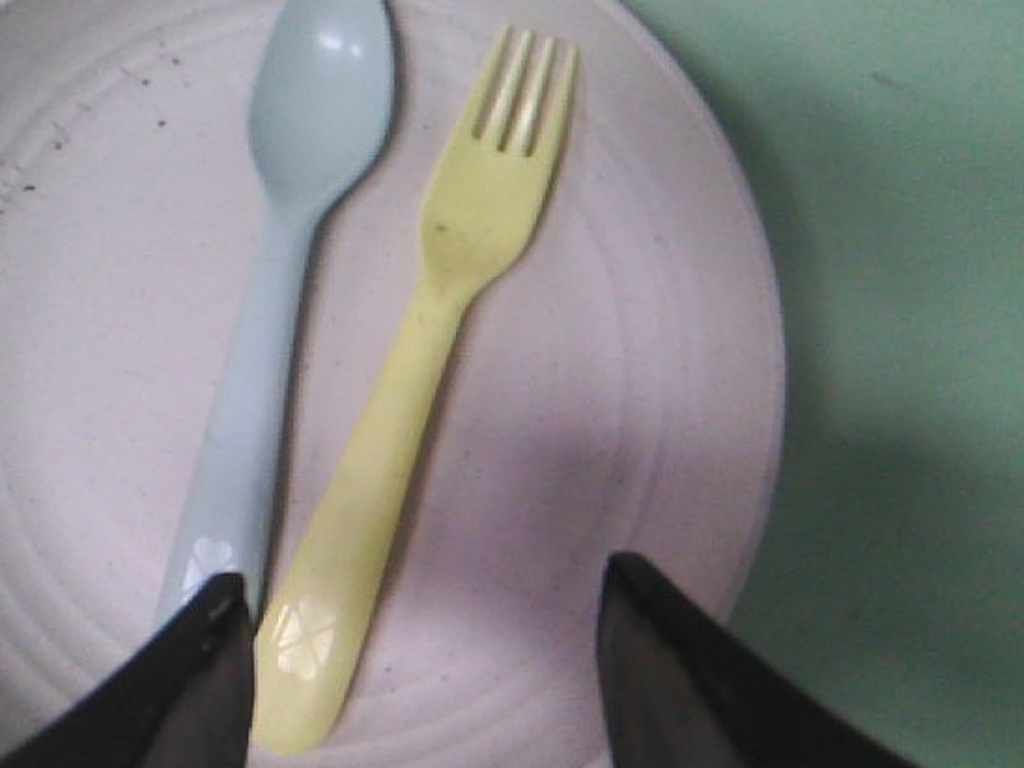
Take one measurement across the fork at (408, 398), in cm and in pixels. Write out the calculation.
Real size ≈ 15.8 cm
Opposite edges: (274, 749), (545, 40)
Apparent size = √((545 − 274)² + (749 − 40)²) = 759 px
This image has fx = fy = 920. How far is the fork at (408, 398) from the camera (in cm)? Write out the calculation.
Depth = focal length × real size / apparent size = 920 × 15.8 / 759 = 19.2 cm
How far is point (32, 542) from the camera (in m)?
0.202
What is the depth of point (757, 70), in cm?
20.3
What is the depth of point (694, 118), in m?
0.178
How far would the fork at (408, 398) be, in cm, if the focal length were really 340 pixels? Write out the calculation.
Depth = focal length × real size / apparent size = 340 × 15.8 / 759 = 7.1 cm
